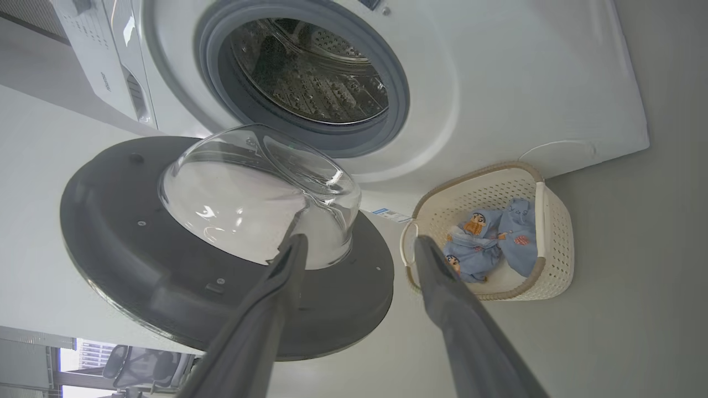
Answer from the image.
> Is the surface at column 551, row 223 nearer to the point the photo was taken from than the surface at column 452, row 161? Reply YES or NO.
YES
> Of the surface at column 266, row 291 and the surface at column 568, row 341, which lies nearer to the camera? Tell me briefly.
That would be the surface at column 266, row 291.
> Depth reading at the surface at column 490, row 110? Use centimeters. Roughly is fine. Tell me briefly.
Roughly 37 cm.
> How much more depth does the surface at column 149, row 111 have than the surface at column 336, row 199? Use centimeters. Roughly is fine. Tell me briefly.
About 17 cm.
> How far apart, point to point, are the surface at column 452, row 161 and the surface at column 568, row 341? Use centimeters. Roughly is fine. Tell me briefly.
roughly 35 cm
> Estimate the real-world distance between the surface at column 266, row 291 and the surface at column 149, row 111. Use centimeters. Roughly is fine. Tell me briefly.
Somewhere around 64 cm.
